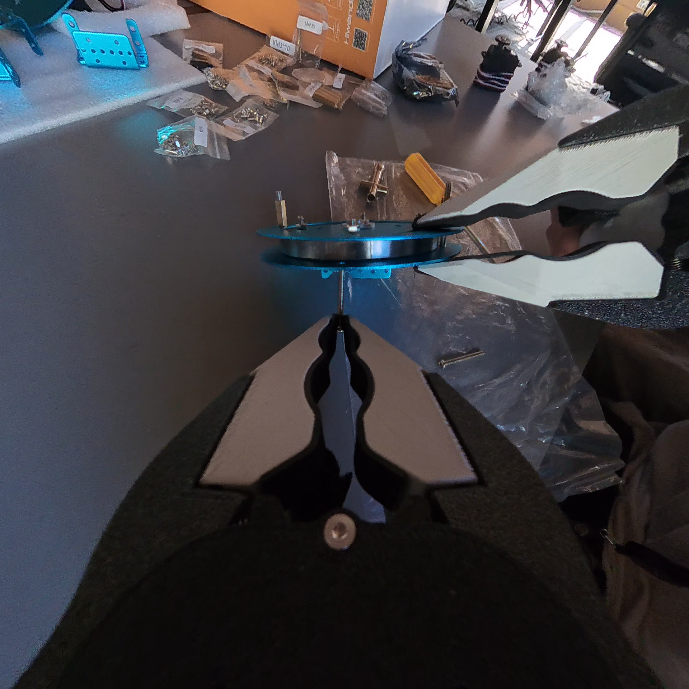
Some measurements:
The real-world distance between the loose screw at pixel column 460, row 357 and the yellow handle at pixel column 425, row 177 is approximately 0.18 m.
In camera coordinates, the loose screw at pixel column 460, row 357 has a depth of 0.20 m.
Point column 18, row 117 has a depth from the camera of 0.23 m.
Point column 371, row 211 lies at roughly 0.26 m from the camera.
Of the two, the thin screw at pixel column 340, row 294 and the orange box at pixel column 336, row 45, the one nearest the camera is the thin screw.
The 3D distance between the brass standoff at pixel column 280, row 212 and the cross wrench at pixel column 374, row 182 comes to 0.12 m.
The distance from the orange box at pixel column 336, row 45 to point column 18, row 117 is 0.32 m.
